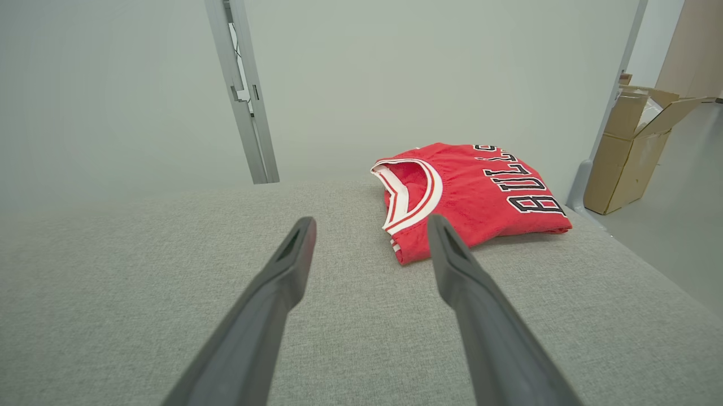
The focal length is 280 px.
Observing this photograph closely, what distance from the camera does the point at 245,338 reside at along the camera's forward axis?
0.064 metres

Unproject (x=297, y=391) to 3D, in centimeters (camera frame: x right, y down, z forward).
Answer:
(-4.3, 13.1, 19.0)

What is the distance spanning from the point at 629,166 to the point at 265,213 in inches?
47.91

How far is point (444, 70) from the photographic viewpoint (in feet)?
2.269

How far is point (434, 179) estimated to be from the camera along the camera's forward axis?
34.0cm

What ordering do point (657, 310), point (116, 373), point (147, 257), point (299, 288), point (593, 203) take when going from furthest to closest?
point (593, 203), point (147, 257), point (657, 310), point (116, 373), point (299, 288)

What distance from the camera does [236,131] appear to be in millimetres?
723

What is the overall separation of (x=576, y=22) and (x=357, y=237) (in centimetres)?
80.1

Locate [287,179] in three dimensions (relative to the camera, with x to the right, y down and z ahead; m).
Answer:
(-0.207, -0.064, 0.796)

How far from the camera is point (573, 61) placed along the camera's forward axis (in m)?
0.707

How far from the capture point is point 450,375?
0.641ft

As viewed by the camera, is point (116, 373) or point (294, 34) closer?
point (116, 373)

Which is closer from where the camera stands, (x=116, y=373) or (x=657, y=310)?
(x=116, y=373)

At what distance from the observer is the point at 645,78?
8.407 feet

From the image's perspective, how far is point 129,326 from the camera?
0.232 m

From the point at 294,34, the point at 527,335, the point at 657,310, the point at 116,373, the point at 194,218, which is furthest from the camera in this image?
the point at 294,34

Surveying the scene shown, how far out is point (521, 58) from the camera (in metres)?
0.694

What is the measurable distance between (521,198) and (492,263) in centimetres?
9.0

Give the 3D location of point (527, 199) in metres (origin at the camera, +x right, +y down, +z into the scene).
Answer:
(0.191, -0.003, 0.315)

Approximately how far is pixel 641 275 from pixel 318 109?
2.187 feet

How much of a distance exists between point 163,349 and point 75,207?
0.407 meters

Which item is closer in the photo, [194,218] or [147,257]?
[147,257]

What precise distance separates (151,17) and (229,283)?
26.33 inches
